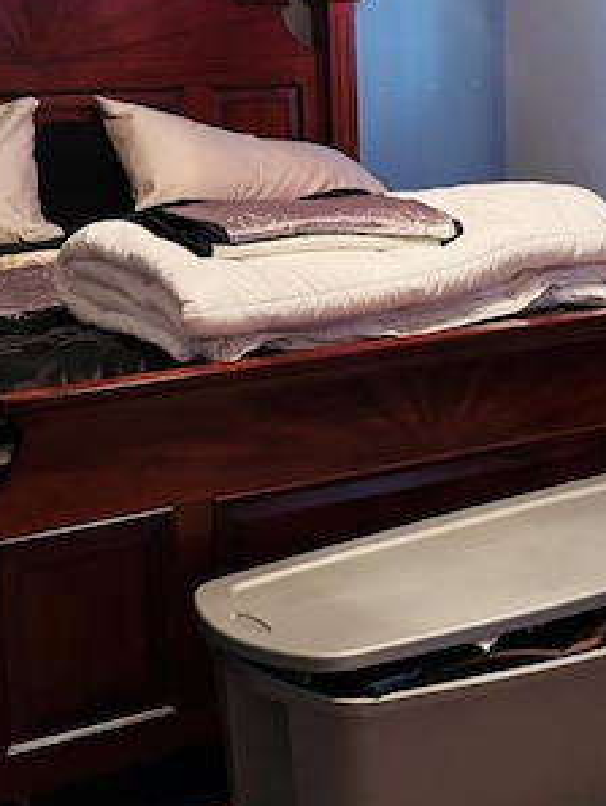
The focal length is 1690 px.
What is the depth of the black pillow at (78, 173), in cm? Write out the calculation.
Edge pixels: (40, 121), (76, 230)
Physical span ≈ 30.5 cm
Span in the image = √((76 − 40)² + (230 − 121)²) = 115 px
Distance = focal length × physical span / span in the image = 1690 × 30.5 / 115 = 448.2 cm
